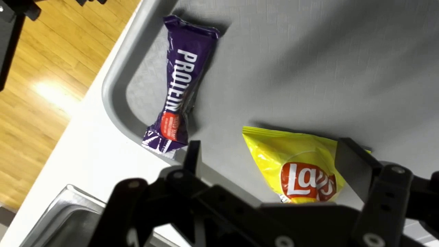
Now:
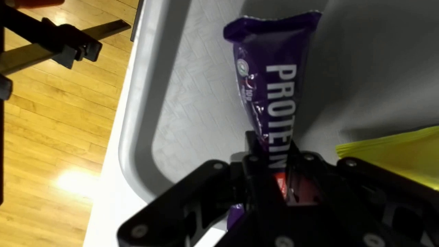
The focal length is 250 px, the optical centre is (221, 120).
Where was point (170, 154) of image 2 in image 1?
[138, 96]
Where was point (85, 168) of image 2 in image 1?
[68, 83]
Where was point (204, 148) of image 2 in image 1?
[162, 99]
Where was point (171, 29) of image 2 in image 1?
[158, 18]
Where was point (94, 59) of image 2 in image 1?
[103, 3]
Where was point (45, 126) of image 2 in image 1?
[38, 30]
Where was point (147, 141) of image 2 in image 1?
[124, 82]
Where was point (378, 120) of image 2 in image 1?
[274, 119]
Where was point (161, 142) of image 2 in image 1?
[134, 86]
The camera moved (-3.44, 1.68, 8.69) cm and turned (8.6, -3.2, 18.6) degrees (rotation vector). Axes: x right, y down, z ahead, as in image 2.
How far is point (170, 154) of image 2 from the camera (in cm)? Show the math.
Match in image 1: (138, 96)
Lens distortion: small
With the camera's turn undone = (138, 96) rotated by (-8.6, 3.2, -18.6) degrees = (155, 158)
Shift in x = 155 − 170 = -15 px
Pixels from centre = 155 − 221 = -66 px
Depth = (focal length × move right − pixels from centre × move ahead) ÷ shift = (250 × (-3.44) − (-66) × 8.69) ÷ (-15) = (-860 − (-573.54)) ÷ (-15) = -286.46 ÷ (-15) = 19.1 cm
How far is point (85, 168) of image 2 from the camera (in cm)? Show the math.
Match in image 1: (68, 83)
Lens distortion: small
With the camera's turn undone = (68, 83) rotated by (-8.6, 3.2, -18.6) degrees = (88, 168)
Shift in x = 88 − 85 = 3 px, too small to triangulate
Depth by eye ≈ 137.2 cm
